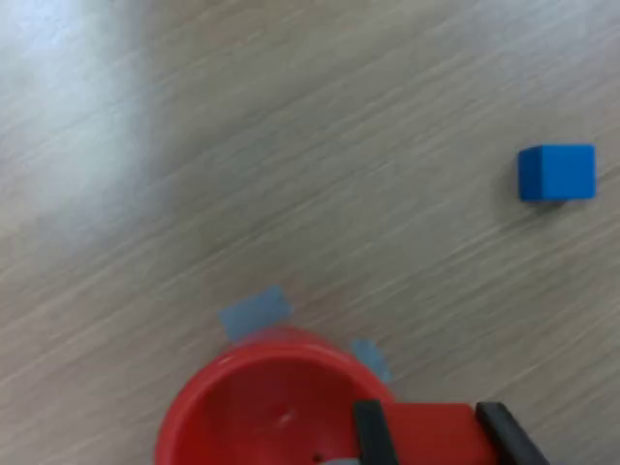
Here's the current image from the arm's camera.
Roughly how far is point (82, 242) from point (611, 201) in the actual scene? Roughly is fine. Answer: Around 26 cm.
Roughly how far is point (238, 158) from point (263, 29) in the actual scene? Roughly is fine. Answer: Around 6 cm.
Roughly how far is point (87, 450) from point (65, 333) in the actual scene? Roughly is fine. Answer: Around 6 cm.
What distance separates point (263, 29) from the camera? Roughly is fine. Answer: Around 29 cm.
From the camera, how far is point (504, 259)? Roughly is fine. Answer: Around 30 cm.
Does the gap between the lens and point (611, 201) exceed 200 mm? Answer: Yes.
